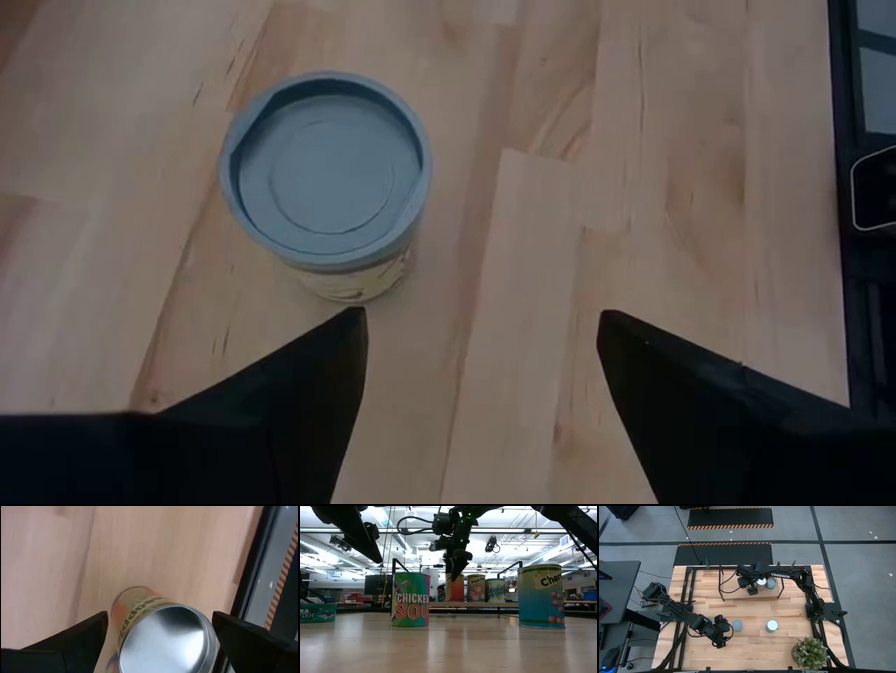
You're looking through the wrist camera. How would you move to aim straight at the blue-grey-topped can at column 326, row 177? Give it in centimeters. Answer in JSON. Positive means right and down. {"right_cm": -5.2, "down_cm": -2.9}
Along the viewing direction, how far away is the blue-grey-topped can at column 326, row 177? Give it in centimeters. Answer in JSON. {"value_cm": 14.9}
